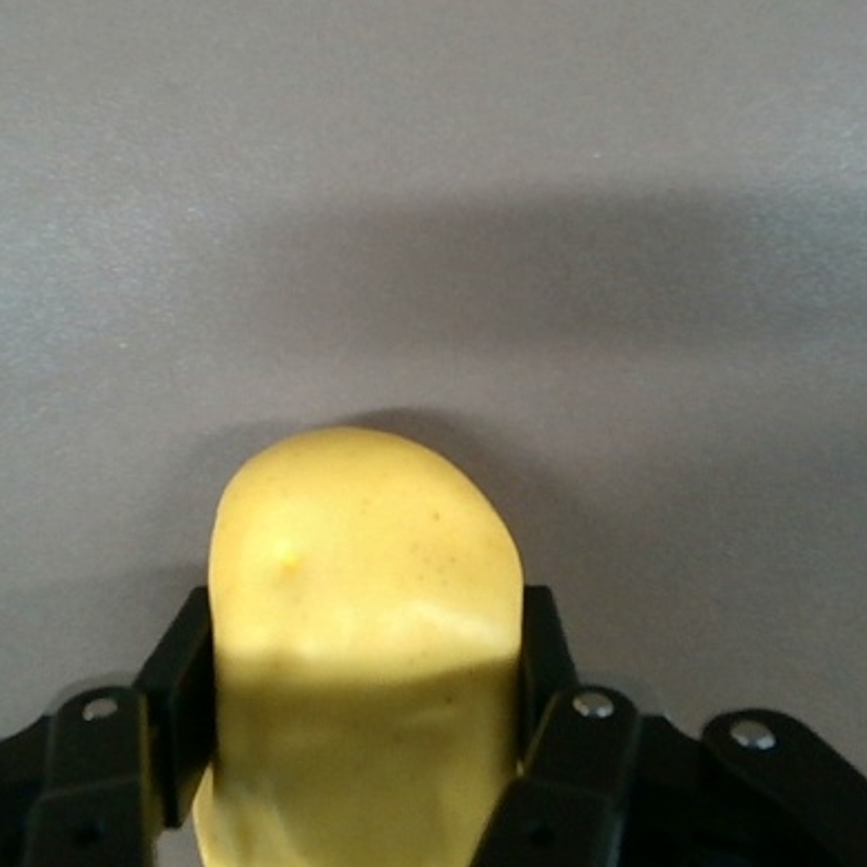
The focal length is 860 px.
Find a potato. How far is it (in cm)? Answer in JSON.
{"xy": [362, 624], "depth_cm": 12.9}
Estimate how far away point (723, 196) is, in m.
0.161
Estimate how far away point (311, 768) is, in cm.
12.7
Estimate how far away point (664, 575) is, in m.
0.167
